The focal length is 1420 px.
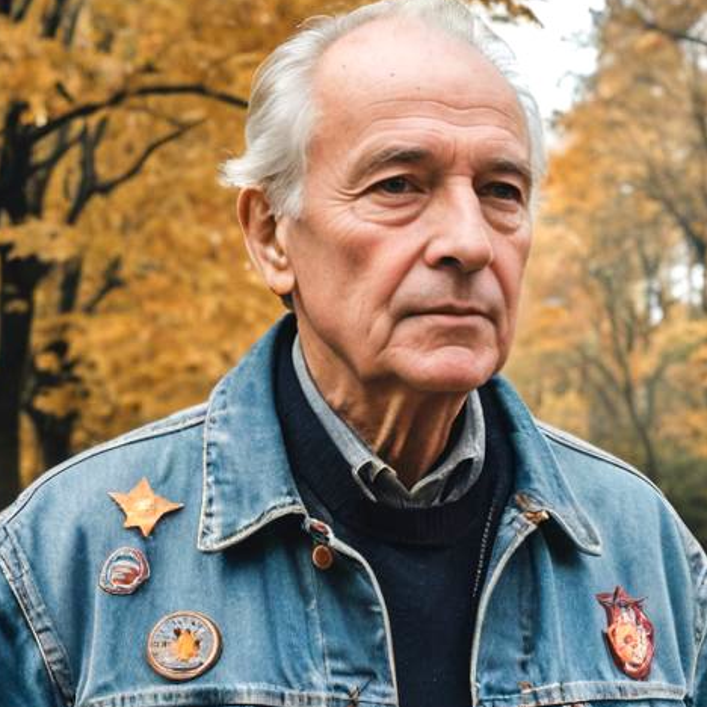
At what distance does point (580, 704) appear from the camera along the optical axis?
5.54 ft

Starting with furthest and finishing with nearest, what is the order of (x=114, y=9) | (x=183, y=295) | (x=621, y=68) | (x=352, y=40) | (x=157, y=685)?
1. (x=621, y=68)
2. (x=183, y=295)
3. (x=114, y=9)
4. (x=352, y=40)
5. (x=157, y=685)

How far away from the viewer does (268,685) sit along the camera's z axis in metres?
1.61

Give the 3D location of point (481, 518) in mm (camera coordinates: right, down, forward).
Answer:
(165, 213, 1819)

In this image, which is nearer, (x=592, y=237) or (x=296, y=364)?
(x=296, y=364)

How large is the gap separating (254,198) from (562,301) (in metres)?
30.1

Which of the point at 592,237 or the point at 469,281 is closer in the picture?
the point at 469,281

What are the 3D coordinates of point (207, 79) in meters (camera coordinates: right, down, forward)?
(-1.05, -1.99, 10.47)

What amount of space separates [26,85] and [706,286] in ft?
67.0

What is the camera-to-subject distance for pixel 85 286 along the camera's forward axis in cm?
1844

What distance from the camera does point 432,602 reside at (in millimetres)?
1717

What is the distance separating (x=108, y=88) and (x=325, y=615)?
8.85m

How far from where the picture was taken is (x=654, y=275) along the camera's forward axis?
29.8 meters

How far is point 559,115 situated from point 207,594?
1399 centimetres

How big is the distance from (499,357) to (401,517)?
246 mm

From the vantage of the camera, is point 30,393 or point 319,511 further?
point 30,393

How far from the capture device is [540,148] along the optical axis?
202cm

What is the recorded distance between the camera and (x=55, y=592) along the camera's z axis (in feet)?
5.39

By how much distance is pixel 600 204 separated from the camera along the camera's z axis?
26.8 m

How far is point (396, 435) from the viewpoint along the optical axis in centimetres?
184

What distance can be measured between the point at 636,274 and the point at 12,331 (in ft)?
61.6

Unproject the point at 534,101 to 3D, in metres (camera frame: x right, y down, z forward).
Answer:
(0.26, -0.36, 2.03)

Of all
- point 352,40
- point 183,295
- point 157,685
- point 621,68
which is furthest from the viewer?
point 621,68
